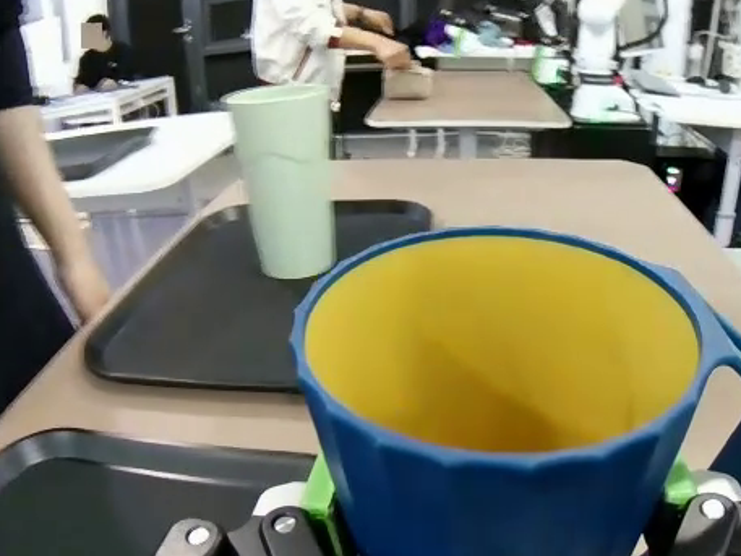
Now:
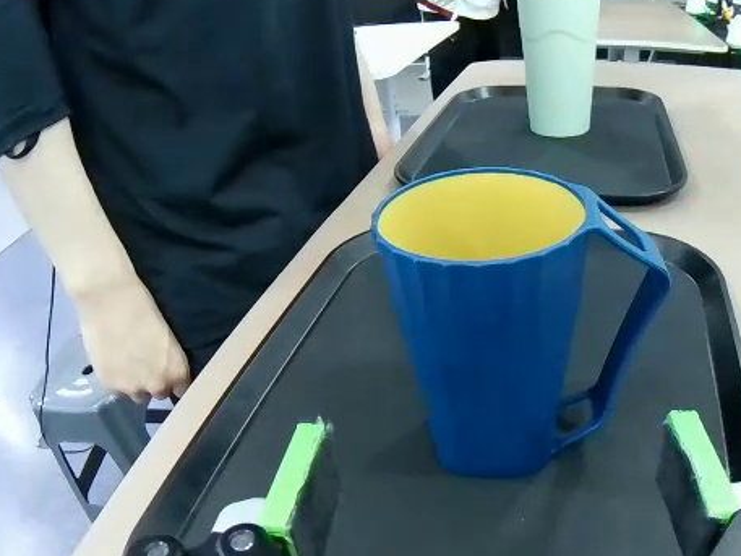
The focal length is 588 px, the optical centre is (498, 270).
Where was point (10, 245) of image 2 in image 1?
out of view
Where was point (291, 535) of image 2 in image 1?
on the gripper
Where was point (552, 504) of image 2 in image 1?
out of view
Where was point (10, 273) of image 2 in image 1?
out of view
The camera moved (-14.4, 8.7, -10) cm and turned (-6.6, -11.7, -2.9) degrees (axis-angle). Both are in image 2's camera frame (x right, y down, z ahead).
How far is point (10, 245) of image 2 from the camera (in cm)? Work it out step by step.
Same point in image 1: out of view, so can't triangulate
Depth by eye: about 237.2 cm
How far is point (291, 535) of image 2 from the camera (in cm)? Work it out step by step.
Same point in image 1: it moves with the camera, so can't triangulate
Depth by eye: about 9.5 cm
